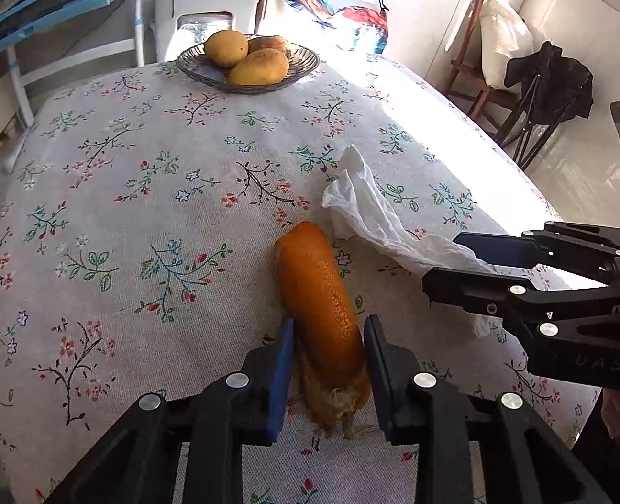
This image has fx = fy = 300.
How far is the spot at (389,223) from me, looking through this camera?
147 millimeters

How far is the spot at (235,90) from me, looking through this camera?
229 millimeters

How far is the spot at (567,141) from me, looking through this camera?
863 millimeters

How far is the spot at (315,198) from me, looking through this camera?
179 millimeters

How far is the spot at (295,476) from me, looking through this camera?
94 millimeters

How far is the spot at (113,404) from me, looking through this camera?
94 millimeters

